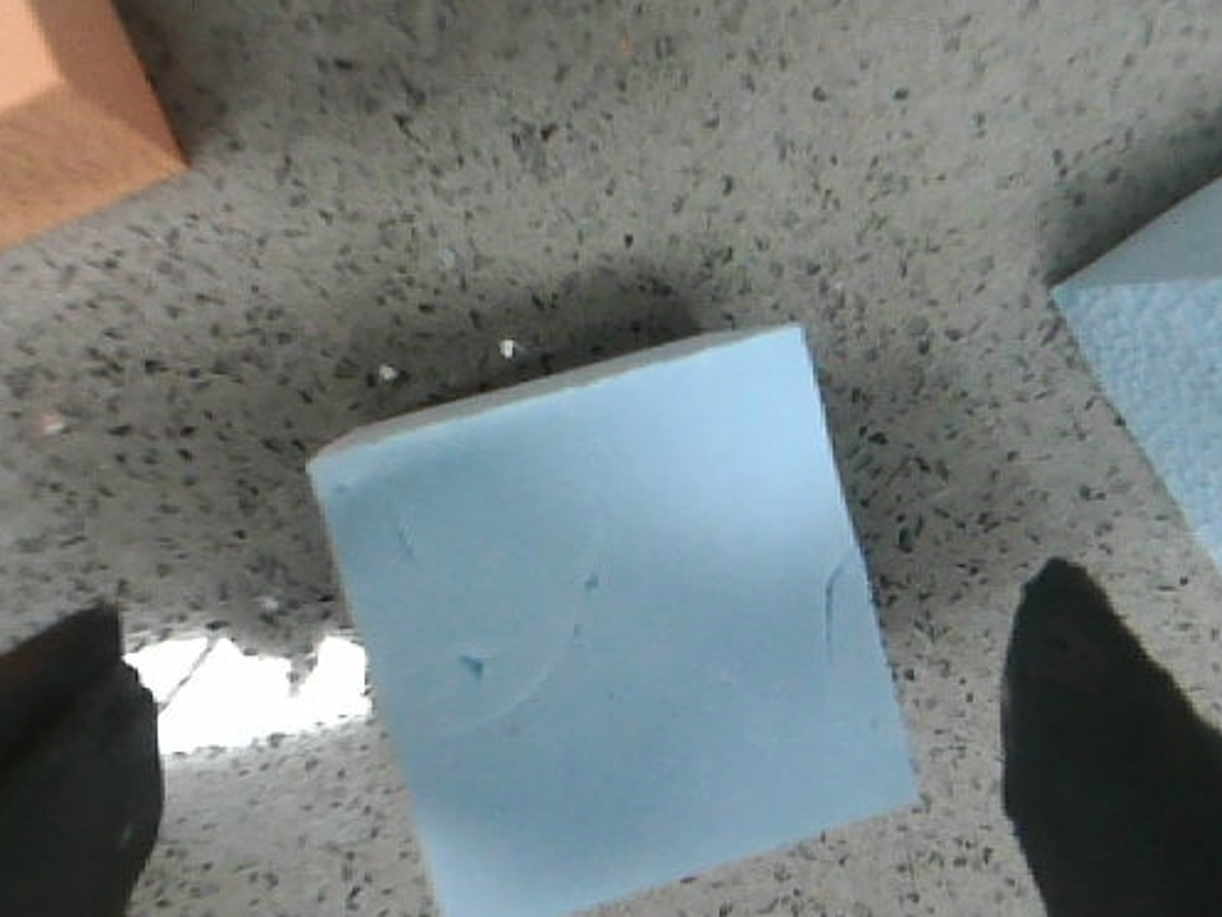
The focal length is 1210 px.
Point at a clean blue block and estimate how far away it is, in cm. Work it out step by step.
Position in the image: (604, 573)
Opposite edges: (378, 697), (861, 557)
Apparent span = sqrt((861 - 378)**2 + (697 - 557)**2) = 503 px
True span ~ 5.8 cm
Distance from the camera = focal length * true span / apparent span = 1210 * 5.8 / 503 = 14.0 cm
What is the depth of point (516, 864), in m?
0.138
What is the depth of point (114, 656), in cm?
9.1
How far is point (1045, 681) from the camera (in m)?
0.097
